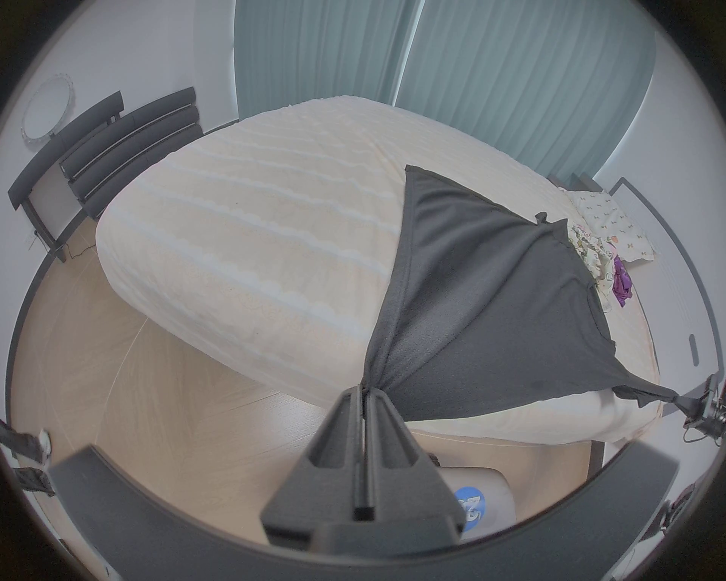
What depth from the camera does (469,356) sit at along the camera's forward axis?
0.600 feet

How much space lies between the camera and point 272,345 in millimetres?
182

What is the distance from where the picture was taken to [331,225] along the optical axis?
0.248m

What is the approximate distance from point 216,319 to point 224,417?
0.464m

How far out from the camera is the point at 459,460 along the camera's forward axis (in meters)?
0.459

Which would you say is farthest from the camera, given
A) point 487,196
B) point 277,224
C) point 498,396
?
point 487,196

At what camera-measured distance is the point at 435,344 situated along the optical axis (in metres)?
0.179

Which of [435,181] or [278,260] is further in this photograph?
[435,181]

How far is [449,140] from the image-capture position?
67.1 cm

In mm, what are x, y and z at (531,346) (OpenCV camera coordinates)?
(215, 72, 196)

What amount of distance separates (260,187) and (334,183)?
12.1 cm

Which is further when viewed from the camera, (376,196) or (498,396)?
(376,196)

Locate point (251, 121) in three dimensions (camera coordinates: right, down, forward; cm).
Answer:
(-33.9, -51.6, 43.3)

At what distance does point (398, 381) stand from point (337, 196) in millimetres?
267

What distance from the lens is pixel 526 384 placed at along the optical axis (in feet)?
0.576

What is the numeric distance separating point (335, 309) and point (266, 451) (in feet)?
1.711

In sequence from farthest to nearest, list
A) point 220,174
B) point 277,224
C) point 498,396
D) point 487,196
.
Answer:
1. point 487,196
2. point 220,174
3. point 277,224
4. point 498,396

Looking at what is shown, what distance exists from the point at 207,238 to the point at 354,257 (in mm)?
189

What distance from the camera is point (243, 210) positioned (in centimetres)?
23.6

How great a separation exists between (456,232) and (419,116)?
3.720 feet

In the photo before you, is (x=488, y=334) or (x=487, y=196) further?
(x=487, y=196)

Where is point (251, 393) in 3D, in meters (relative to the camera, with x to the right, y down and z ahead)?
(-0.318, 0.296, 0.475)

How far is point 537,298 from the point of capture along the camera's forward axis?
0.238 m
